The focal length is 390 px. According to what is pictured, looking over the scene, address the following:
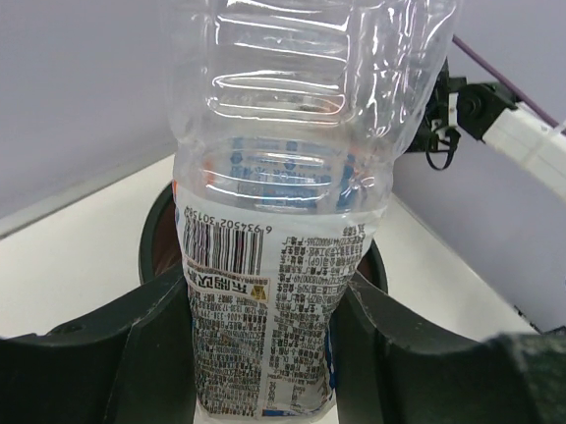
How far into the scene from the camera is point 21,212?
1.586ft

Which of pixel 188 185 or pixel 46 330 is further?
pixel 46 330

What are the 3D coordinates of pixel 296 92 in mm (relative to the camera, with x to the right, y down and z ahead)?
(3, -30, 97)

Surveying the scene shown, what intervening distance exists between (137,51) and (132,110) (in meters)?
0.093

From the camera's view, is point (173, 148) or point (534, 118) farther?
point (173, 148)

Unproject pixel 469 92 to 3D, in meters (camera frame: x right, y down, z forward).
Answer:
(0.229, -0.147, 0.473)

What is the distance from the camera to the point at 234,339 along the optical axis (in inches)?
4.14

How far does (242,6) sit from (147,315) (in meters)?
0.075

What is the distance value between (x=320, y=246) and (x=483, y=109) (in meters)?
0.461

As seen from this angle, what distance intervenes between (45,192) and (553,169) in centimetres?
62.2

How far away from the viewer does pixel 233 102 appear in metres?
0.097

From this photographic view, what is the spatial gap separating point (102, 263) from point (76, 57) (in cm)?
24.2

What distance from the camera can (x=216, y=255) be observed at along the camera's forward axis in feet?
0.320

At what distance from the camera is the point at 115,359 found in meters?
0.061

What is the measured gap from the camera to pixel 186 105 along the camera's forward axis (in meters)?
0.099

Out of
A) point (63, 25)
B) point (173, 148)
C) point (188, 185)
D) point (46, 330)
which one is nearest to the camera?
point (188, 185)

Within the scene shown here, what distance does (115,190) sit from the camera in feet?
1.784

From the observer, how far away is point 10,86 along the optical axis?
13.95 inches

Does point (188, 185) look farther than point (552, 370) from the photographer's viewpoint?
Yes

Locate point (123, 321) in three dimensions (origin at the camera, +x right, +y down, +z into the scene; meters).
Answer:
(-0.033, 0.022, 0.078)

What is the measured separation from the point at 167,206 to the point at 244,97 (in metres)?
0.203

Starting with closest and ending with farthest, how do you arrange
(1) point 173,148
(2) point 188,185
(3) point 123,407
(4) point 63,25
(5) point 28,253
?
(3) point 123,407, (2) point 188,185, (4) point 63,25, (5) point 28,253, (1) point 173,148

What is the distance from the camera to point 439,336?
70 mm
